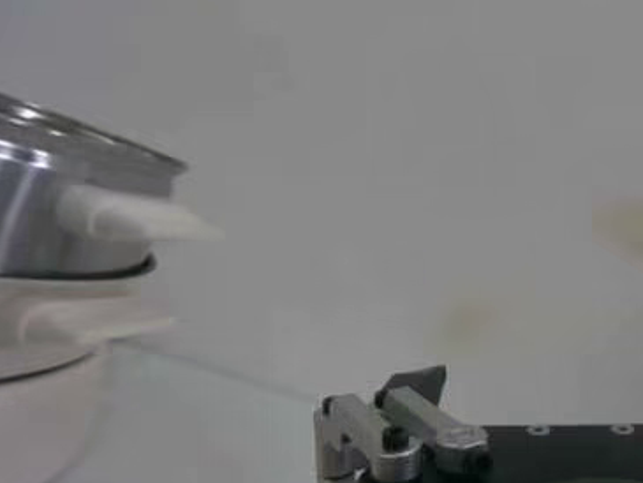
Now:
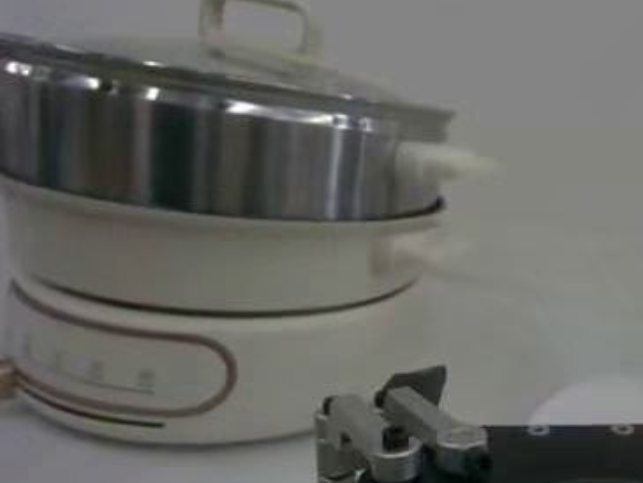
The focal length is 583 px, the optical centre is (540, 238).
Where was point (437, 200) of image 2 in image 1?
[143, 262]
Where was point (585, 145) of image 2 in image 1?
[372, 234]
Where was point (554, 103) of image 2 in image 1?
[345, 185]
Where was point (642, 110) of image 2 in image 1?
[436, 208]
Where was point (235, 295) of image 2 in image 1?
out of view
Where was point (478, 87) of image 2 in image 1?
[264, 153]
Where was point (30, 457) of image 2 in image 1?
out of view
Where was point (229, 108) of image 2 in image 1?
out of view
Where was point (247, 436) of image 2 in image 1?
out of view
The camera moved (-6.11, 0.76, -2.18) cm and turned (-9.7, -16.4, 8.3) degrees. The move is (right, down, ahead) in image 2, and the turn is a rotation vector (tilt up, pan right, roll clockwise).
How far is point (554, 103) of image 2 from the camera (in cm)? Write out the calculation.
Same point in image 1: (345, 185)
Lens distortion: small
Corrected for the turn = (345, 185) rotated by (9.7, 16.4, -8.3) degrees = (503, 105)
Disparity in x = 503 - 554 = -51 px
Pixels from centre = 503 - 540 = -37 px
Depth = (focal length * move right - pixels from centre * move ahead) / disparity = (583 * (-6.11) - (-37) * (-2.18)) / (-51) = (-3562.13 - 80.66) / (-51) = -3642.79 / (-51) = 71.4 cm
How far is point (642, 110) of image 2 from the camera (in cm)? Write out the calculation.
Same point in image 1: (436, 208)
Lens distortion: small
Corrected for the turn = (436, 208) rotated by (9.7, 16.4, -8.3) degrees = (593, 111)
Disparity in x = 593 - 642 = -49 px
Pixels from centre = 593 - 540 = 53 px
Depth = (focal length * move right - pixels from centre * move ahead) / disparity = (583 * (-6.11) - 53 * (-2.18)) / (-49) = (-3562.13 - (-115.54)) / (-49) = -3446.59 / (-49) = 70.3 cm
